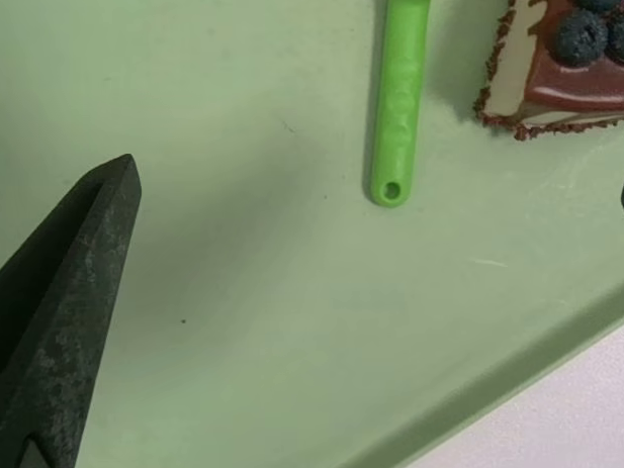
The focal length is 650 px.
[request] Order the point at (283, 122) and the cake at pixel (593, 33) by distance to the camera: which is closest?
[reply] The cake at pixel (593, 33).
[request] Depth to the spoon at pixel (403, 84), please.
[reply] 222 millimeters.
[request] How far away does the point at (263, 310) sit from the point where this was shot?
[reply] 241 millimeters.
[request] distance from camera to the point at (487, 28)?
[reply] 230 millimeters.
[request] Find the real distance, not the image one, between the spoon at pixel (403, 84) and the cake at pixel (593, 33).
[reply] 64 millimeters.
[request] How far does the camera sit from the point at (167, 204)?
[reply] 234 millimeters.
